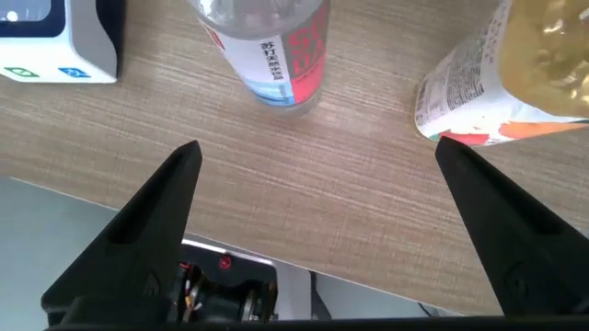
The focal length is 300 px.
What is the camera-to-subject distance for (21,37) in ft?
0.671

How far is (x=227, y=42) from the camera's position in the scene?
121 mm

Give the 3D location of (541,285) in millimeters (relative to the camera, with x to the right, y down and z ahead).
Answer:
(57, 28, 69)

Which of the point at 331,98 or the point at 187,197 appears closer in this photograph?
the point at 187,197

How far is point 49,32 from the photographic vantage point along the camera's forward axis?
204 mm

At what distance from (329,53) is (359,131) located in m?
0.069

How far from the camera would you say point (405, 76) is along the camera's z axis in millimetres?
242

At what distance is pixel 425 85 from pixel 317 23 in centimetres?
13.7

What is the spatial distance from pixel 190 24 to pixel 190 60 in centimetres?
3.2

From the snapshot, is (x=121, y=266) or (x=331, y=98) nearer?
(x=121, y=266)

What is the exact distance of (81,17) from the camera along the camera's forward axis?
0.216 meters

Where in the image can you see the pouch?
(498, 80)

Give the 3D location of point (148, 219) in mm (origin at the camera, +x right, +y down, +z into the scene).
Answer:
(-40, 15, 82)

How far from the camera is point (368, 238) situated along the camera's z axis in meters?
0.234

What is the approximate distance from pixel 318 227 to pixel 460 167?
14.8 centimetres

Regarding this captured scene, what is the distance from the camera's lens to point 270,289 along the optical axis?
31.40 inches

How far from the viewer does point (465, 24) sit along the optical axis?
0.242 meters
